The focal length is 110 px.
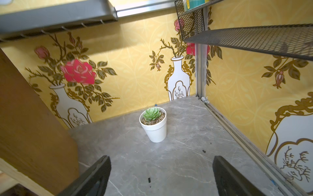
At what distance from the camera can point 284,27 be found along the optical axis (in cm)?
22.4

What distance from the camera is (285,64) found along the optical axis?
24.7cm

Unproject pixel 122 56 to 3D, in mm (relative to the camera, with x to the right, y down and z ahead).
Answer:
(-162, -173, 480)

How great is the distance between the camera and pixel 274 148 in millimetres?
302

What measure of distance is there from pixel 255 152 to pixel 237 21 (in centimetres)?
36.9

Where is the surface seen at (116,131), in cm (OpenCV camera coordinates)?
(-19.1, 13.4, 48.2)

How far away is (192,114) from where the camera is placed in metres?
0.493

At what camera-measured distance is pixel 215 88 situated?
512mm

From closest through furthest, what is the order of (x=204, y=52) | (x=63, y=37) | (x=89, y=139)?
1. (x=63, y=37)
2. (x=89, y=139)
3. (x=204, y=52)

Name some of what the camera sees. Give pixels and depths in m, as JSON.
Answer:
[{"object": "white pot", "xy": [155, 127], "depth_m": 0.346}]

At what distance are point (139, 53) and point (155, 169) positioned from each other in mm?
424

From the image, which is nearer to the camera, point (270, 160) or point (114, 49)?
point (270, 160)

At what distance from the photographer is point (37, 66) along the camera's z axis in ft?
1.410

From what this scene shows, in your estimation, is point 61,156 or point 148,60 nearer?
point 61,156

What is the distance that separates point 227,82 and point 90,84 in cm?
58.4

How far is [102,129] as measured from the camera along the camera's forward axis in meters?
0.511

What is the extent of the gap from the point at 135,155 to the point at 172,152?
12.3 cm

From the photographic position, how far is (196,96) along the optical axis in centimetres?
60.4
